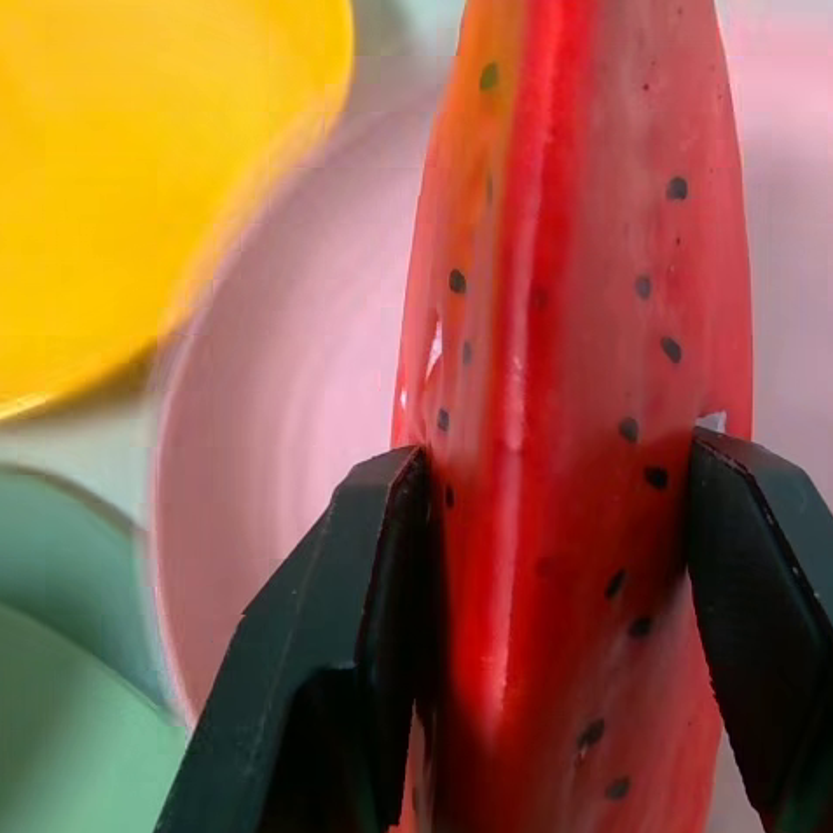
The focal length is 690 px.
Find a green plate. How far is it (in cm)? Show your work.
Position in the image: (25, 540)
Opposite edges: (34, 618), (97, 501)
Span in the image = √((97 − 34)² + (618 − 501)²) = 133 px
Actual span ≈ 3.0 cm
Distance = focal length × actual span / span in the image = 690 × 3.0 / 133 = 15.6 cm
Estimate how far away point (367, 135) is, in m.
0.181
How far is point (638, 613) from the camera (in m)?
0.081
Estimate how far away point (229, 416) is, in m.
0.158
